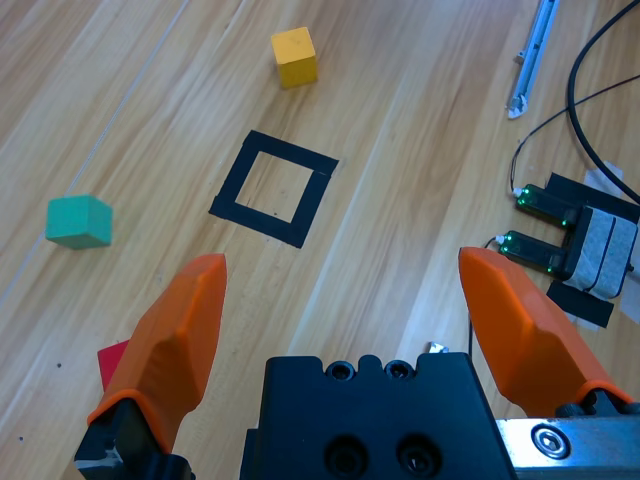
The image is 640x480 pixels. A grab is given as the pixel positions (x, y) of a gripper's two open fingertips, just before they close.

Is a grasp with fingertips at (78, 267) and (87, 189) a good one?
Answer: Yes

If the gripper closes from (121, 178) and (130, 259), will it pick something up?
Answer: No

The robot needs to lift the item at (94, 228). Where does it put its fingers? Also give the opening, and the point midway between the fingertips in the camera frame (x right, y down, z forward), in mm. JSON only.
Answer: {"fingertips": [[77, 265], [97, 190]], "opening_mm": 79, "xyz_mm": [-231, -16, 391]}

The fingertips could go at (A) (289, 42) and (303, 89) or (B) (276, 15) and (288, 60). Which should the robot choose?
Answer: A

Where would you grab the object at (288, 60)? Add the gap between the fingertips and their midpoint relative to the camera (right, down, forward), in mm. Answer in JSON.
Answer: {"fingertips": [[268, 72], [322, 58]], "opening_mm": 62, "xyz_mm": [-26, -195, 431]}

